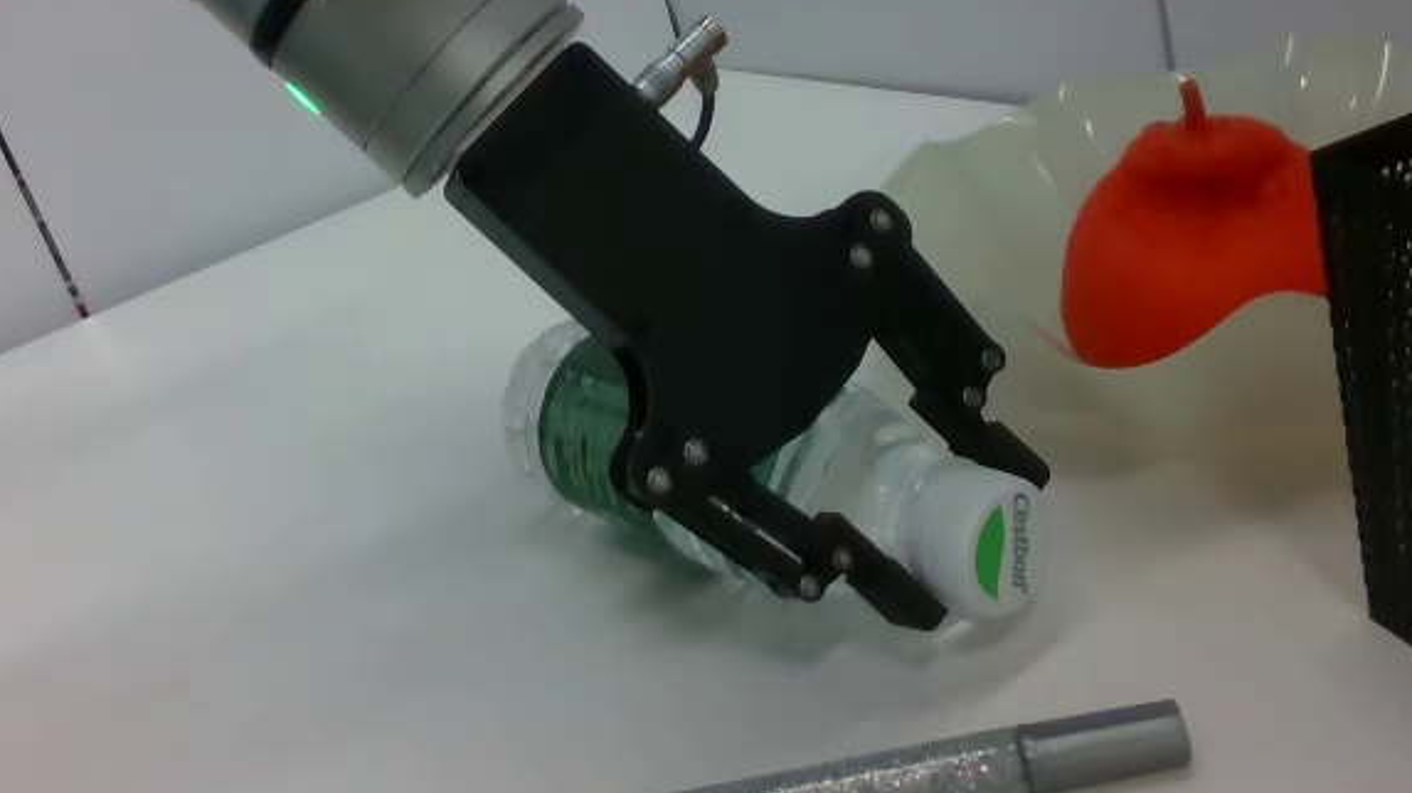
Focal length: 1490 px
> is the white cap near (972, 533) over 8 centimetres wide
Nope.
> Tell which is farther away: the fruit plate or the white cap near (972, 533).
The fruit plate.
